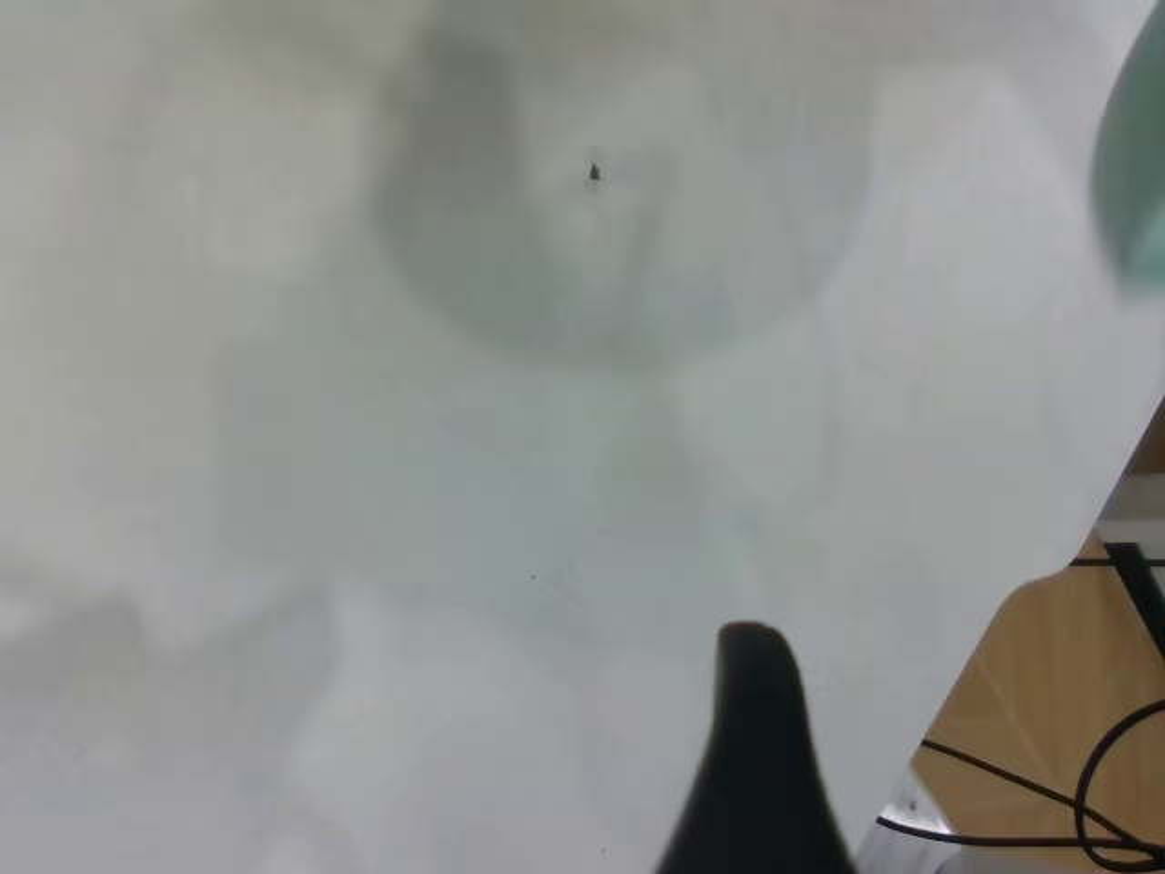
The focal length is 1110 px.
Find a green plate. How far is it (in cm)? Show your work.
Pixel: (1136, 164)
Endpoints: (1128, 55), (1128, 284)
Size in pixels = 284 - 55 = 229 px
Real size ≈ 11.2 cm
Depth = focal length × real size / size in pixels = 1110 × 11.2 / 229 = 54.3 cm
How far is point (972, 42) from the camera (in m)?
0.459
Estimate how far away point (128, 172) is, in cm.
25.1
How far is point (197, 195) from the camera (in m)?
0.261
